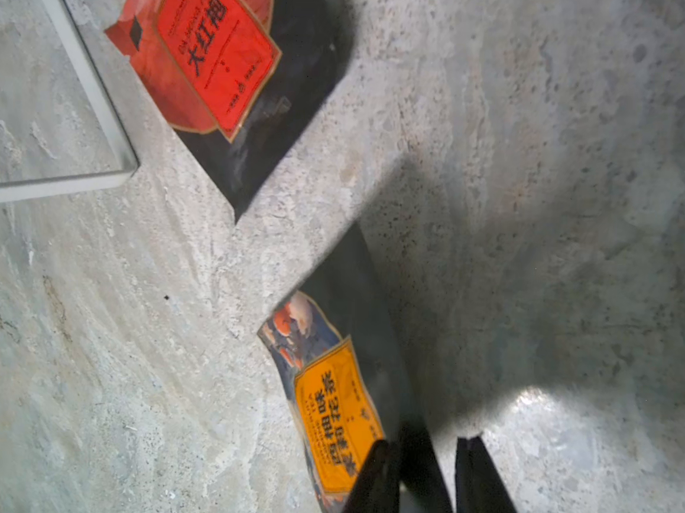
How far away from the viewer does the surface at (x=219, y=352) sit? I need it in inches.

about 7.3in

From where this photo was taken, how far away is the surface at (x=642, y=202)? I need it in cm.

about 7.6cm

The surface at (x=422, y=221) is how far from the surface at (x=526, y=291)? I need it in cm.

about 3.3cm

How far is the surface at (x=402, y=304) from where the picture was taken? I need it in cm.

about 11.9cm

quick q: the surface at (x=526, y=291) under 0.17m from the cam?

yes

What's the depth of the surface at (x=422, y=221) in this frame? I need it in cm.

about 10.9cm

